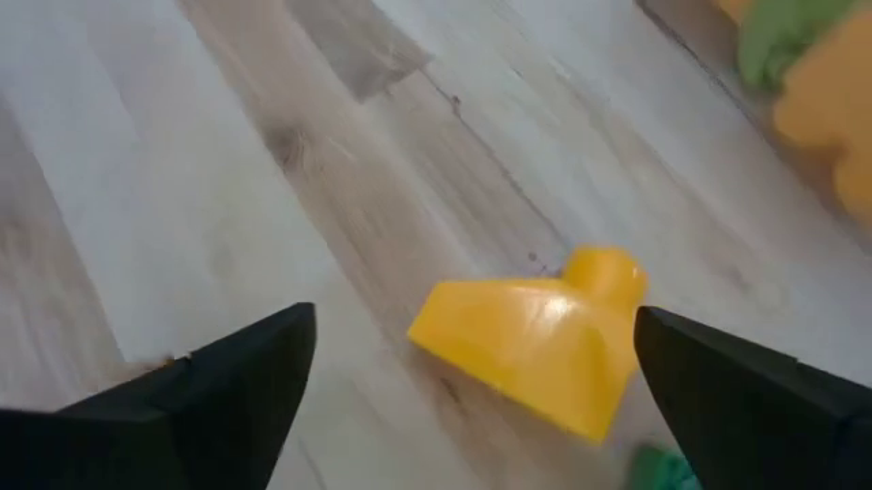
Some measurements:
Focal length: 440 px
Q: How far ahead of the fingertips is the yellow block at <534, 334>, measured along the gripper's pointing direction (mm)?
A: 17 mm.
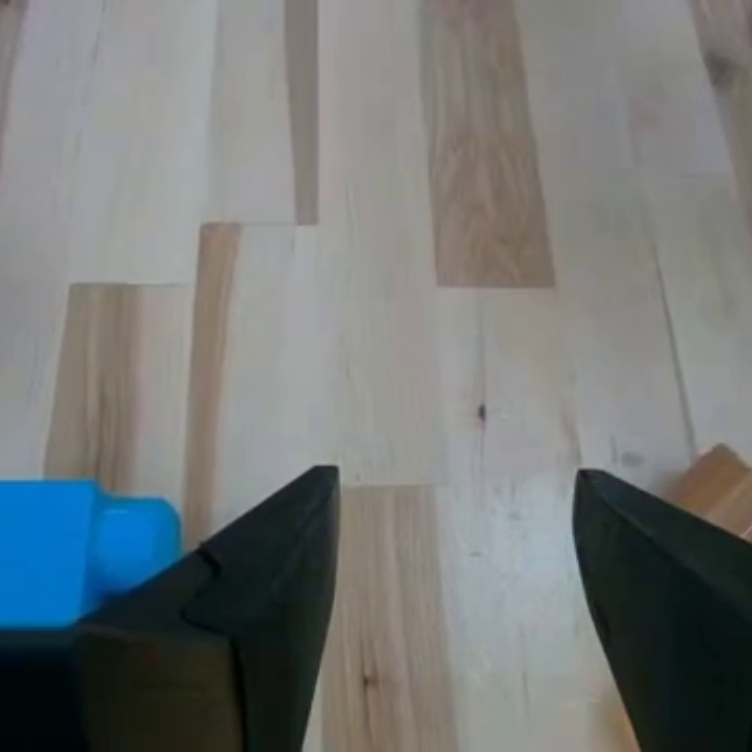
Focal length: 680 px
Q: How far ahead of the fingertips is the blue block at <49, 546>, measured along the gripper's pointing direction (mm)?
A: 54 mm.
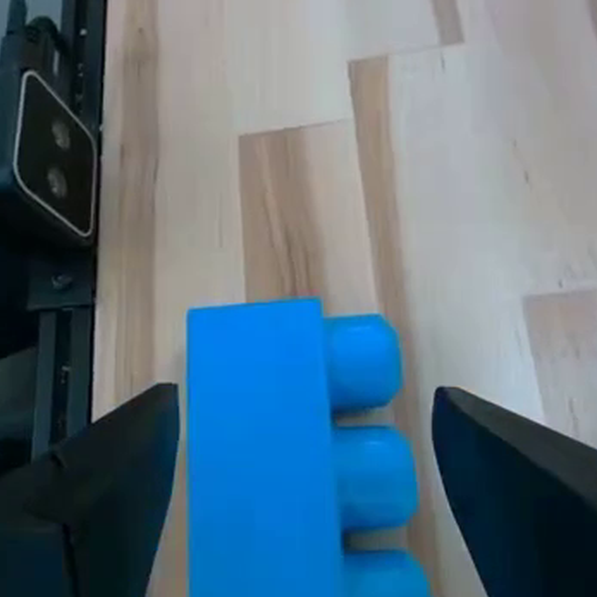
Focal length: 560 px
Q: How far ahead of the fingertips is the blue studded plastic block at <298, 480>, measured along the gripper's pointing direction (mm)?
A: 21 mm.
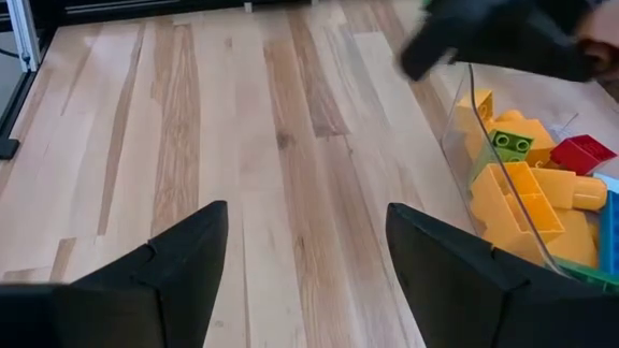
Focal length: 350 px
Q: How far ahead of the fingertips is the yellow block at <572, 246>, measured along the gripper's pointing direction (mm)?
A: 134 mm.
